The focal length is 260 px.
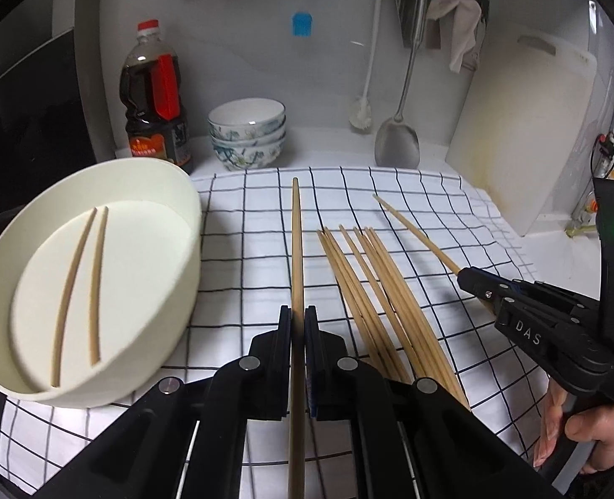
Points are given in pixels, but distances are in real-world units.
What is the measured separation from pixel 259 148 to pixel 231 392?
0.328 meters

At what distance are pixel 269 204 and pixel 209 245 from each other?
0.097 m

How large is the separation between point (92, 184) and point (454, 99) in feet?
2.229

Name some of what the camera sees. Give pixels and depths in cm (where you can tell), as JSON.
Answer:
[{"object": "checked white cloth", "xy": [235, 228], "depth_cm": 29.1}, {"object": "cream oval plastic tub", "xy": [87, 286], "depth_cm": 18.1}, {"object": "single bamboo chopstick", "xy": [296, 241]}, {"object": "stacked patterned bowls", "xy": [247, 134], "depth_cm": 31.1}]

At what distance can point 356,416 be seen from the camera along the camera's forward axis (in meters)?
0.057

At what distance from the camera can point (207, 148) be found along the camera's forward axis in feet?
1.341

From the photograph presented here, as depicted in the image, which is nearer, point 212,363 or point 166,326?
point 166,326

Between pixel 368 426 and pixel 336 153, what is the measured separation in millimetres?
485

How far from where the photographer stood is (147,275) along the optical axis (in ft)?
0.674

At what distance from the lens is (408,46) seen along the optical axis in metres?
0.313

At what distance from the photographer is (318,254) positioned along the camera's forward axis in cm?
27.7

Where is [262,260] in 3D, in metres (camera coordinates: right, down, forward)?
(-0.046, 0.011, 0.262)

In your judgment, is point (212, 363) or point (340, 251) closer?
point (212, 363)

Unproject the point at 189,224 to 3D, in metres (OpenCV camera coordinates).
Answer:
(-0.122, -0.027, 0.248)

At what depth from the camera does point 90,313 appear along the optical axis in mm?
163

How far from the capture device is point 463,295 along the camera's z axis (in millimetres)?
256

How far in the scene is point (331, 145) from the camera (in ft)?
1.535

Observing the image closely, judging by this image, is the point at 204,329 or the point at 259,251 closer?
the point at 204,329
